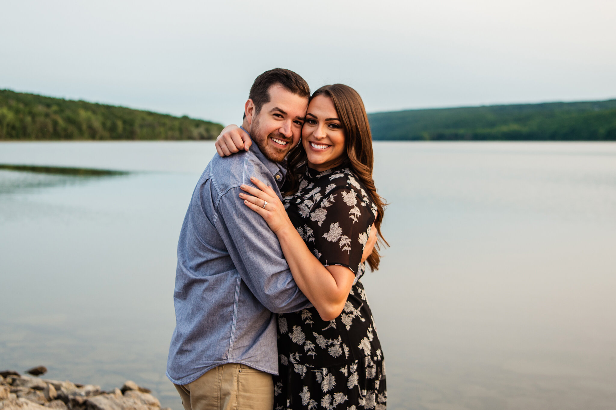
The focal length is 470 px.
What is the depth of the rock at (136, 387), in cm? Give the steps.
Opposite edges: (120, 390), (150, 389)
True size ≈ 29.1 cm
Size in the image = √((150 − 120)² + (390 − 389)²) = 30 px
Depth = focal length × true size / size in the image = 470 × 29.1 / 30 = 455.9 cm
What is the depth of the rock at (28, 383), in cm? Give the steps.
Opposite edges: (12, 379), (46, 385)
True size ≈ 33.4 cm
Size in the image = √((46 − 12)² + (385 − 379)²) = 35 px
Depth = focal length × true size / size in the image = 470 × 33.4 / 35 = 448.5 cm
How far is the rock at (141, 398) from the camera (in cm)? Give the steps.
Opposite edges: (124, 393), (160, 409)
True size ≈ 35.8 cm
Size in the image = √((160 − 124)² + (409 − 393)²) = 39 px
Depth = focal length × true size / size in the image = 470 × 35.8 / 39 = 431.4 cm
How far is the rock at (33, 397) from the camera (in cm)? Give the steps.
Opposite edges: (16, 391), (48, 401)
True size ≈ 28.6 cm
Size in the image = √((48 − 16)² + (401 − 391)²) = 34 px
Depth = focal length × true size / size in the image = 470 × 28.6 / 34 = 395.4 cm
